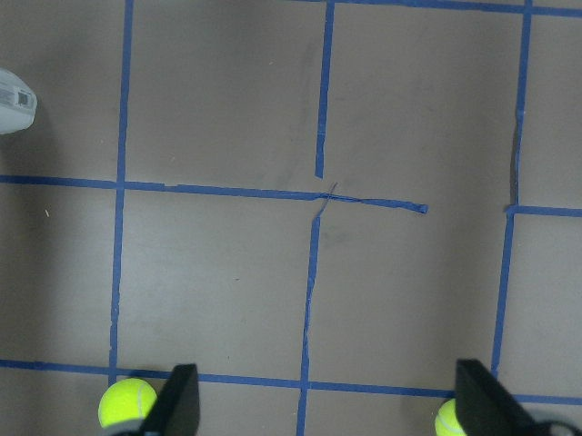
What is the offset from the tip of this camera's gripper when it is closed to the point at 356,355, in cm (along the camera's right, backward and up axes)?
(6.7, -36.3, -11.1)

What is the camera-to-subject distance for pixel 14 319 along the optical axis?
527mm

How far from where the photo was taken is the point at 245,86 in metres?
0.510

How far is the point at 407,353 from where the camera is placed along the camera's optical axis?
522 mm

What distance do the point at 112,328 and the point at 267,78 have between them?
0.363m

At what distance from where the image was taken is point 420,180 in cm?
51.2

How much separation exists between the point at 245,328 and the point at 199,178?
194 millimetres

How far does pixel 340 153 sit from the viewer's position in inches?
20.16

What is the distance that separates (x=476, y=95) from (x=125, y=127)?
42.6 centimetres

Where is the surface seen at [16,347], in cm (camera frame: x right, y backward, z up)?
(-34.7, -52.9, -16.1)

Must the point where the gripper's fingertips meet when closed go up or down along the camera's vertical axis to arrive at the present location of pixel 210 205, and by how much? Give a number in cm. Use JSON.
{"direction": "up", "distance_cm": 7.5}

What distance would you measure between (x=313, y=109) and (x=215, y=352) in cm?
32.3

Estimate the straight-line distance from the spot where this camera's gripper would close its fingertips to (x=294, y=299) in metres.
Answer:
0.363

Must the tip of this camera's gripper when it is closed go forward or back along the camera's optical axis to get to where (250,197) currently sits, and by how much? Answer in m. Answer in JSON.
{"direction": "forward", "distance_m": 0.356}

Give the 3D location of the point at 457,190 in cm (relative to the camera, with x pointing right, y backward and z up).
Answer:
(20.1, -51.2, 3.6)

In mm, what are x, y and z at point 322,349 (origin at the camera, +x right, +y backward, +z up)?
(37, -523, -161)

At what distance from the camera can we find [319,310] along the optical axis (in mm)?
521

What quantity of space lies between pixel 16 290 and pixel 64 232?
0.096 metres

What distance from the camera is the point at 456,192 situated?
51.2 centimetres

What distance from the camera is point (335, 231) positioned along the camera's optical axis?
51.7 cm

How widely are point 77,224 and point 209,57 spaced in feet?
0.857

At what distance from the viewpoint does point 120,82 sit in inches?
20.16
